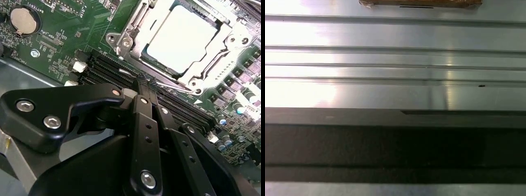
- Which one is more in the foreground, the cpu cover seen at <136, 28> or point <33, 63>?
= cpu cover seen at <136, 28>
- So is the coin battery seen at <23, 20> further from the camera than 10 cm, would you say? Yes or no?
= Yes
- Which one's nearer, point <126, 180> or point <97, 129>?
= point <126, 180>
